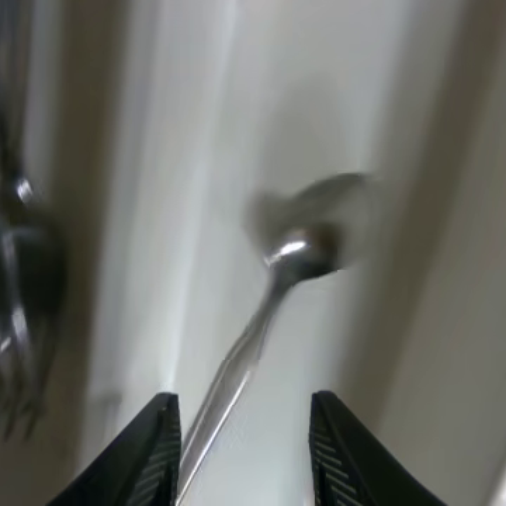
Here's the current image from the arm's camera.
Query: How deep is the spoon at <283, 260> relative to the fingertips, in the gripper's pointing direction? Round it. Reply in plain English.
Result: The approach depth from the fingertips to the spoon at <283, 260> is about 5 cm.
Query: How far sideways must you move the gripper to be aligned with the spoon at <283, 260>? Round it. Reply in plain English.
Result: The TCP must translate sideways to align with the spoon at <283, 260>, by 1 cm to the right.
